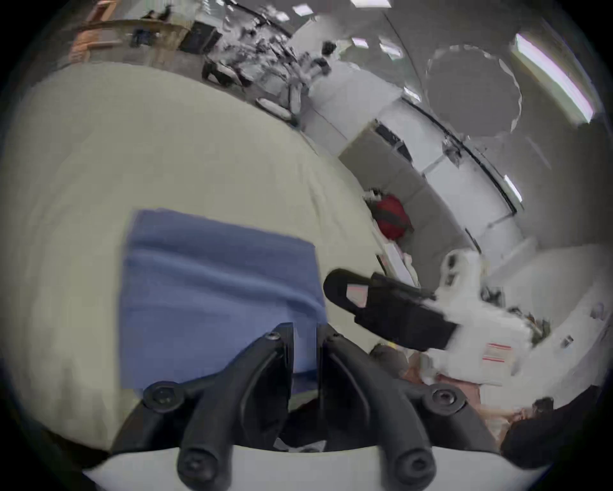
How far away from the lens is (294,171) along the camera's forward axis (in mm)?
527

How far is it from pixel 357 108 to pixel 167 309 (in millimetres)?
3295

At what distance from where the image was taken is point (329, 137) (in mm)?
2693

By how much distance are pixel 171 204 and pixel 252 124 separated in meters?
0.533

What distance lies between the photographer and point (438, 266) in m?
0.755

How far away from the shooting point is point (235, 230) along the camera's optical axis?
8.68 inches

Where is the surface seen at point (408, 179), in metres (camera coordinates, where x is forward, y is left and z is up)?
(0.902, -0.587, 0.385)

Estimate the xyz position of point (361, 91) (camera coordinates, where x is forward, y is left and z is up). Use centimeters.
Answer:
(219.3, -90.9, 255.6)

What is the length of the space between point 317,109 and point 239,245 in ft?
11.719

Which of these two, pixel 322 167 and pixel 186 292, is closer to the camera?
pixel 186 292

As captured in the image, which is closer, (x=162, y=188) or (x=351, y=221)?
(x=162, y=188)

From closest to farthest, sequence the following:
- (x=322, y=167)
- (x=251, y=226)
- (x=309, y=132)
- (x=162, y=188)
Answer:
(x=162, y=188) → (x=251, y=226) → (x=322, y=167) → (x=309, y=132)

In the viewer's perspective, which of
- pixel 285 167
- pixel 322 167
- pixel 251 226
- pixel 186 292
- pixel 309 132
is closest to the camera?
pixel 186 292

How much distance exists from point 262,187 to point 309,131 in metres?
3.223

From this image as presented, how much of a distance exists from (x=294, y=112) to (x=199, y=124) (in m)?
2.373

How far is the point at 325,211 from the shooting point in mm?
501

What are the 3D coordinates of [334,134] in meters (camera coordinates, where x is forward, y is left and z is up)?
(2.635, -0.453, 1.867)

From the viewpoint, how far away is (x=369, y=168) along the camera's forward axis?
1081 mm

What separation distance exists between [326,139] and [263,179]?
9.591 feet

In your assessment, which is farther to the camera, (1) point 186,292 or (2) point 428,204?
(2) point 428,204

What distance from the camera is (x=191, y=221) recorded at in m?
0.191

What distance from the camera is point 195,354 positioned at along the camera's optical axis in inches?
4.10

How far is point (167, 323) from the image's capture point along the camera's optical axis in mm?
104
